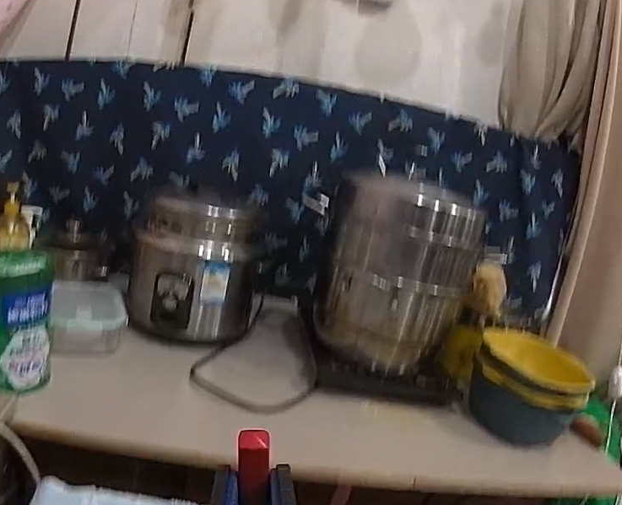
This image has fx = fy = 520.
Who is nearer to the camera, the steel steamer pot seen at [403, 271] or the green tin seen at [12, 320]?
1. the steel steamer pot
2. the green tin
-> 2
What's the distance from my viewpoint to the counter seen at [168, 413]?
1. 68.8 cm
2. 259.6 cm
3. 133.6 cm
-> 1
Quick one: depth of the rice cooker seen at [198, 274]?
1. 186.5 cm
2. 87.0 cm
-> 2
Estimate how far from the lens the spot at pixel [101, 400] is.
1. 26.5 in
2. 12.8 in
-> 1
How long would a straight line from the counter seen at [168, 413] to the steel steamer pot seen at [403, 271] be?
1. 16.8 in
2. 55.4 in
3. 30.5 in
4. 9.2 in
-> 1
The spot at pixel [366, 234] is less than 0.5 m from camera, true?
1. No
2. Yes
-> 1
